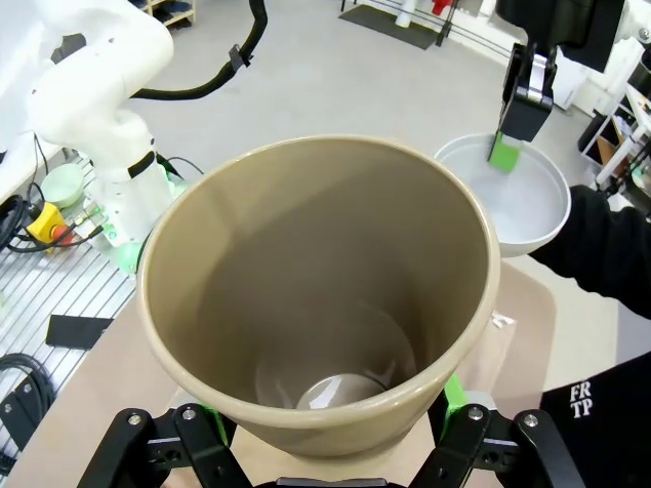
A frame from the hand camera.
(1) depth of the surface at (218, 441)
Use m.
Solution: Around 0.085 m.
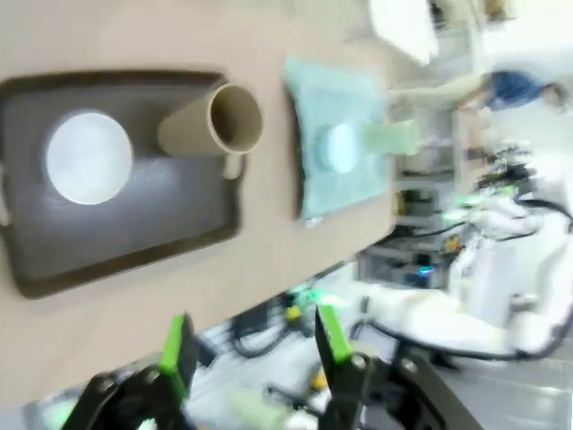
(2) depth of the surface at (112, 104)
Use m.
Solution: Around 0.408 m.
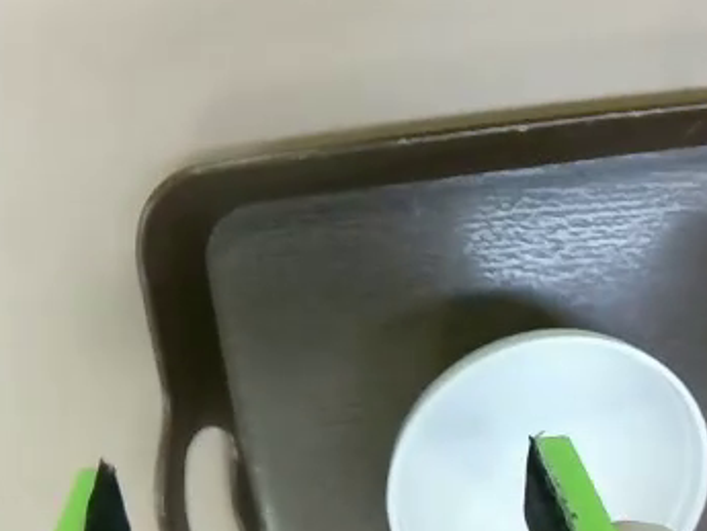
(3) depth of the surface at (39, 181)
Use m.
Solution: Around 0.283 m.
